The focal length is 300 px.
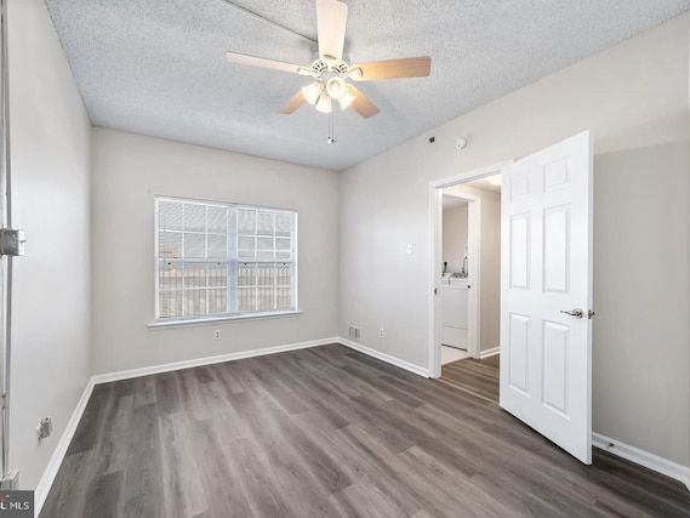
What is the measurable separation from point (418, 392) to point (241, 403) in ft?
5.72

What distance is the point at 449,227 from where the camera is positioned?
18.2ft

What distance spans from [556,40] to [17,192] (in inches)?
129

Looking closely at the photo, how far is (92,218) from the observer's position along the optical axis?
3.20m

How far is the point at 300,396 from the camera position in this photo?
2.95m

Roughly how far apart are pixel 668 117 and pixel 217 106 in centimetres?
345

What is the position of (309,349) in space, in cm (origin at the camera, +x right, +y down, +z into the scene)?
(-54, 137, 450)

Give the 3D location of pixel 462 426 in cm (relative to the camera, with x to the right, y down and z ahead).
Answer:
(95, 135, 243)

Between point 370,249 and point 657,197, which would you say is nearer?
point 657,197

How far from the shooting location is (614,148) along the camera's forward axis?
2.13 m

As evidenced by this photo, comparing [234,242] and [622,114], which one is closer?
[622,114]

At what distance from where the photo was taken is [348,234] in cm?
481

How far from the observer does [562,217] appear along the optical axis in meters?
2.16

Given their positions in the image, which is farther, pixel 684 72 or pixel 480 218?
pixel 480 218

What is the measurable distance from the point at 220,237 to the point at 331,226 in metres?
1.77

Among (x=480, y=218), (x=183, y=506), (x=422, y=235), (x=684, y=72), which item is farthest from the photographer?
(x=480, y=218)

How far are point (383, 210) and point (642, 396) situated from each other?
3003 millimetres

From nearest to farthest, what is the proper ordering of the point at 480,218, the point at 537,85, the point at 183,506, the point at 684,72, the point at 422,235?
1. the point at 183,506
2. the point at 684,72
3. the point at 537,85
4. the point at 422,235
5. the point at 480,218

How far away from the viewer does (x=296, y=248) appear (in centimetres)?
464

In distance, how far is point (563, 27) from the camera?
196 cm

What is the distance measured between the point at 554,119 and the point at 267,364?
3.93 m

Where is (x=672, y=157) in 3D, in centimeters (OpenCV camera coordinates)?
(203, -63, 191)

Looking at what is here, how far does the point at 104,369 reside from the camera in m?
3.25
